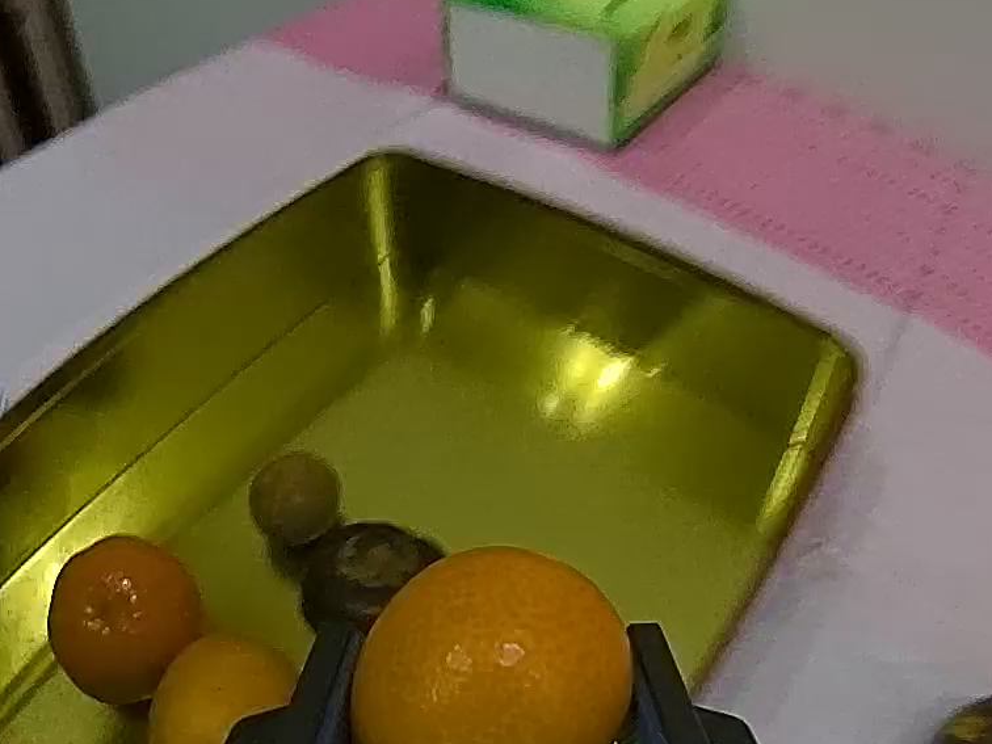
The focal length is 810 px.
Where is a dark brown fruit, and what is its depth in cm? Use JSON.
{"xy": [358, 566], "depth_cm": 19.1}
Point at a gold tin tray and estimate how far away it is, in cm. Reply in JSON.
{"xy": [504, 370], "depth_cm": 26.1}
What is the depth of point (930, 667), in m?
0.192
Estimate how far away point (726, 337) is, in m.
0.229
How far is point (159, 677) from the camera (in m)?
0.174
